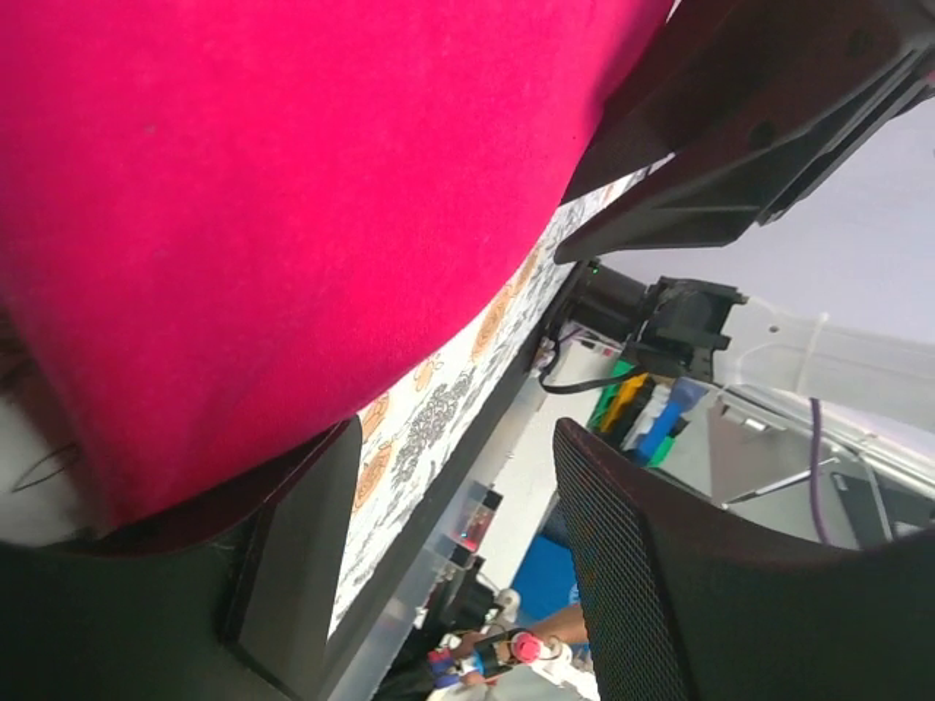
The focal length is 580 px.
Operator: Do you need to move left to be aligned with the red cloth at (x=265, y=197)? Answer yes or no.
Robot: yes
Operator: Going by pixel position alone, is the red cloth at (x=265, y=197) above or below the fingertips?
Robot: above
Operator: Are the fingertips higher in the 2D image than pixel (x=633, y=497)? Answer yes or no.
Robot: yes
